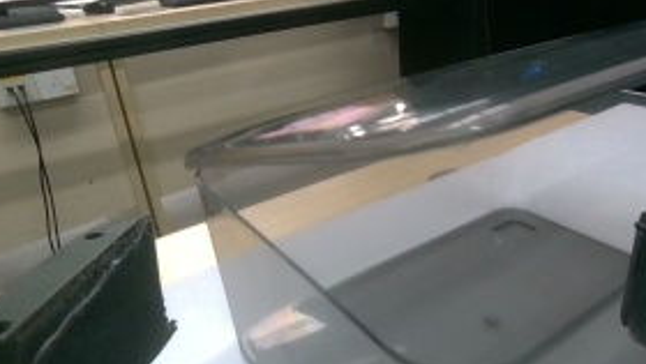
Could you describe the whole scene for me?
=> A clear, smoky plastic container fills much of the close-up view, with a flat grey rounded rectangle visible through it on a pale work surface. Dark gripper parts show at the edges. Behind are beige panels, a wall socket with dark cables, and a shelf with some dark items on it.
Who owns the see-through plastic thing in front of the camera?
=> The photo can't tell me that.
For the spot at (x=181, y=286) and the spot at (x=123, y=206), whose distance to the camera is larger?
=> the spot at (x=123, y=206)
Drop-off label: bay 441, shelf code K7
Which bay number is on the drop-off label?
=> Bay 441
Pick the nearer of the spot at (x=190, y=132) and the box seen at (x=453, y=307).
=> the box seen at (x=453, y=307)
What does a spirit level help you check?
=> Whether a surface is level or upright
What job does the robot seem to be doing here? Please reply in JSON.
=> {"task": "possibly reaching for or handling a clear plastic container", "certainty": "low"}
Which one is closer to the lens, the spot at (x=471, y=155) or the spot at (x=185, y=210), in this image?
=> the spot at (x=471, y=155)
